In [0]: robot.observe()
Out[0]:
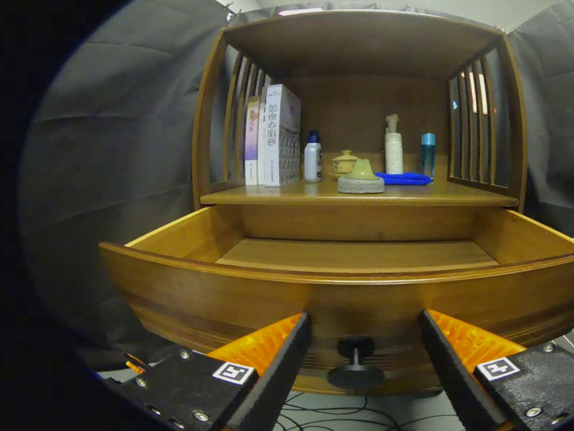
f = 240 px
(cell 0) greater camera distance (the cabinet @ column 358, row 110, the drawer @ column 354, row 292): the cabinet
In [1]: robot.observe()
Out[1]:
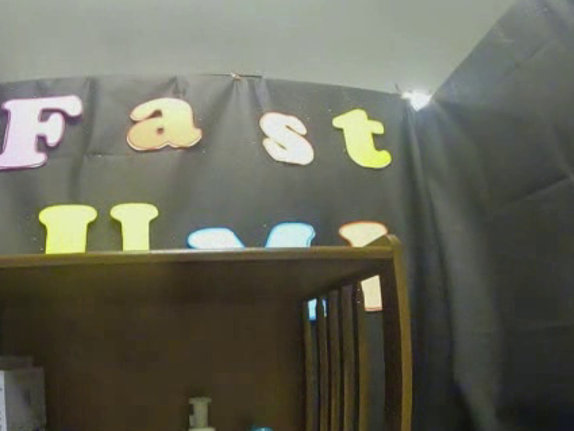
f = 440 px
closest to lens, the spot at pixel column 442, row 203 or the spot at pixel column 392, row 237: the spot at pixel column 392, row 237
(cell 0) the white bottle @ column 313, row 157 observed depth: 534 millimeters
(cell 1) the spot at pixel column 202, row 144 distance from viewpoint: 1379 millimeters
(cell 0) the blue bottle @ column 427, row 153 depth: 485 millimeters
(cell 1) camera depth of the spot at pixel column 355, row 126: 1640 millimeters
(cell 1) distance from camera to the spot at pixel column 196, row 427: 569 millimeters
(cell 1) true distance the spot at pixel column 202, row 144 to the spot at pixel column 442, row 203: 805 millimeters
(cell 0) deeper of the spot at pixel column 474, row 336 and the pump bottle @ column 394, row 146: the pump bottle @ column 394, row 146
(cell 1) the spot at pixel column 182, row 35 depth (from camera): 2454 millimeters
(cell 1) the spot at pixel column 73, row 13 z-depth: 2165 millimeters
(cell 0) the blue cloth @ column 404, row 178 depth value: 459 millimeters
